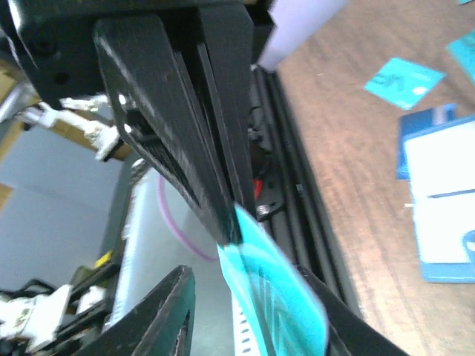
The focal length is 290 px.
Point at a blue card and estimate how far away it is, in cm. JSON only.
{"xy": [403, 81], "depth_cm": 36.1}
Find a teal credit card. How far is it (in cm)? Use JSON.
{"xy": [286, 315], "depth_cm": 7.7}
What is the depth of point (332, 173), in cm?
37.9
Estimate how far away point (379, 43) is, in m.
0.420
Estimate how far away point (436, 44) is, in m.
0.350
